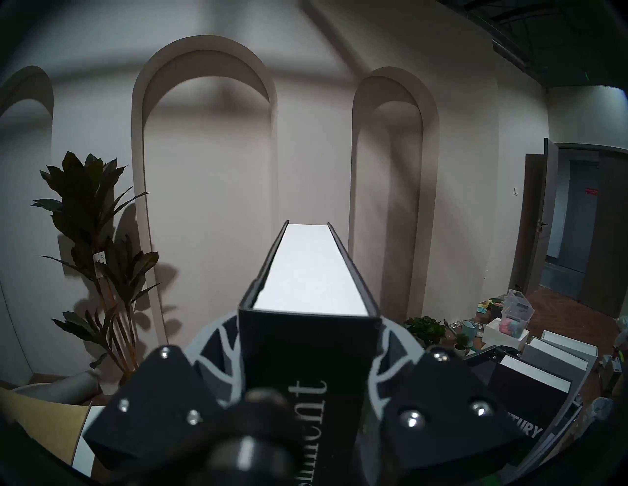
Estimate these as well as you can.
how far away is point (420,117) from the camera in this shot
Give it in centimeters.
approx. 187.4 cm
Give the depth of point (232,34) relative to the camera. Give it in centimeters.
approx. 115.9 cm
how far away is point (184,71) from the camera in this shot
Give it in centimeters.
approx. 128.0 cm
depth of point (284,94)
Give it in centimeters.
approx. 133.1 cm
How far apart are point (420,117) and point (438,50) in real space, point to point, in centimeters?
approx. 56.3 cm
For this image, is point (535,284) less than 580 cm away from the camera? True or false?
true
